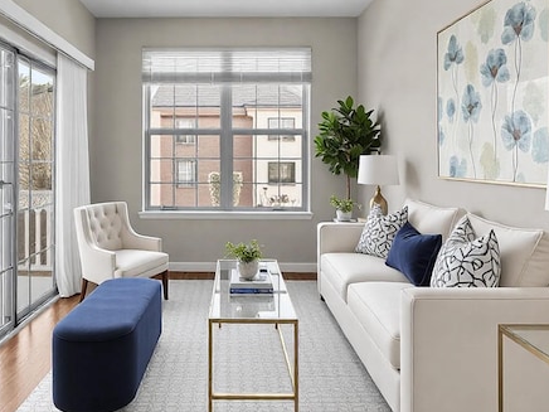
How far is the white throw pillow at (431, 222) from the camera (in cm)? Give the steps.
Edge pixels: (404, 202), (465, 213)
Physical size ≈ 39.9 cm
Apparent size = √((465 - 404)² + (213 - 202)²) = 62 px
Focal length ≈ 510 px
Depth = focal length × physical size / apparent size = 510 × 39.9 / 62 = 328.2 cm
